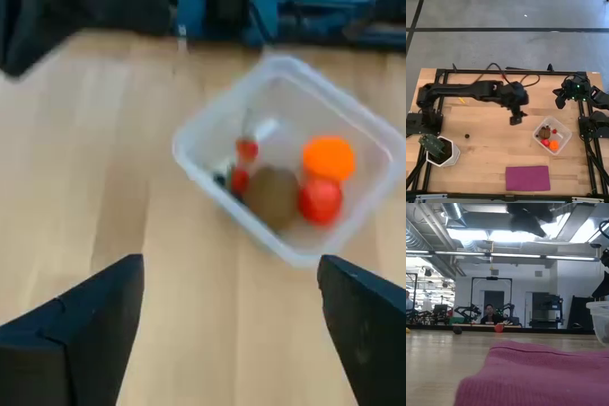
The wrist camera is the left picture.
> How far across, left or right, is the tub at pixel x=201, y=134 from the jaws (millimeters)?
Left 8 mm
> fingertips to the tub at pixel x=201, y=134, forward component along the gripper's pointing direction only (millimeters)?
~247 mm
